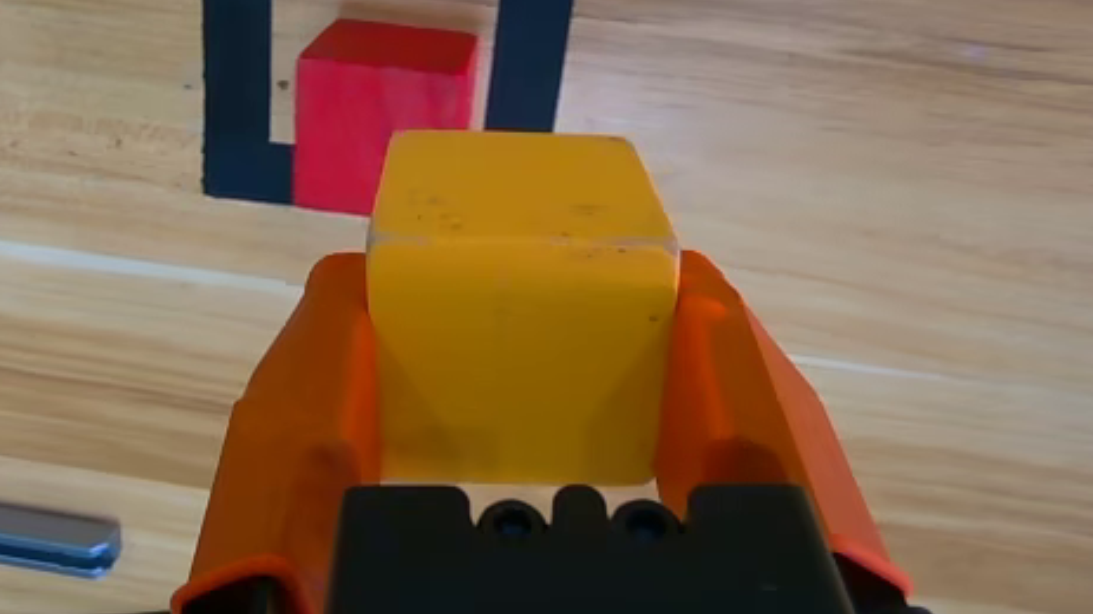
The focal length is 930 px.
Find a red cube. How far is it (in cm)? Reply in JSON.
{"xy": [371, 81], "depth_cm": 21.9}
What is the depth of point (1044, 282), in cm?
26.9
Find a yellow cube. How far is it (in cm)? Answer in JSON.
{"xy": [525, 253], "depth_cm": 12.0}
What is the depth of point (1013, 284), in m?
0.27
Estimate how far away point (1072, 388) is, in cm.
28.4
